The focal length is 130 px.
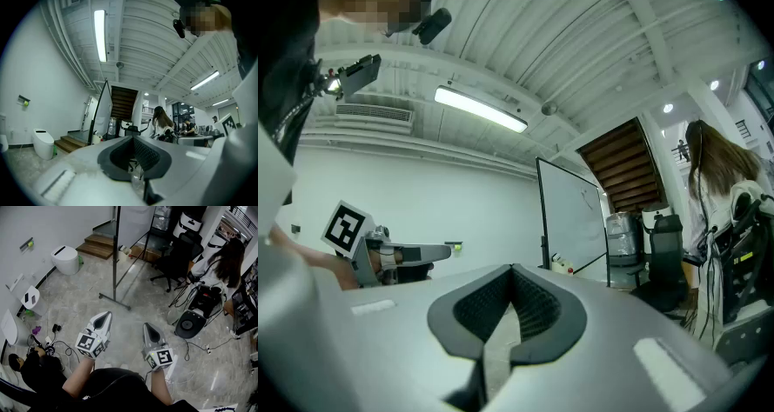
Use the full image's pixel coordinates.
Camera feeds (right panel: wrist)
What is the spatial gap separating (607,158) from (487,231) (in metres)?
3.002

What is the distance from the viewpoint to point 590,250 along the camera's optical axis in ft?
3.929

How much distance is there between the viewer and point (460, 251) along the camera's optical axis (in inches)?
84.52

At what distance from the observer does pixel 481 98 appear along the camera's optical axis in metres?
1.478

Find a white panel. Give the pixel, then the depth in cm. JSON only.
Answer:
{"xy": [572, 220], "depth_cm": 109.5}

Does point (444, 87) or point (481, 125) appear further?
point (481, 125)

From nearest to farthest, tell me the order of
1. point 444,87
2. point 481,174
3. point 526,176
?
point 444,87
point 481,174
point 526,176

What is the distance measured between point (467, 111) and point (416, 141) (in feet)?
3.578

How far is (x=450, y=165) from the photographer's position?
2.436 meters

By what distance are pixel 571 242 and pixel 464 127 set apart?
91.88 inches

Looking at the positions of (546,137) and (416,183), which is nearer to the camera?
(416,183)

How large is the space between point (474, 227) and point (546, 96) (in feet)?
8.162

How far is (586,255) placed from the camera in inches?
44.55

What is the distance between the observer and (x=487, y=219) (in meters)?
2.604

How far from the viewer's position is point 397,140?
1.558m

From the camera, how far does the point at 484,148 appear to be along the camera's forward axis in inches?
103.50

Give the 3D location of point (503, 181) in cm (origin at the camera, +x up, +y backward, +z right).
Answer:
(56.5, -305.4, -30.7)

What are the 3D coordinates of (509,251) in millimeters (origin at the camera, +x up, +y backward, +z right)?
(-964, -2692, -143)
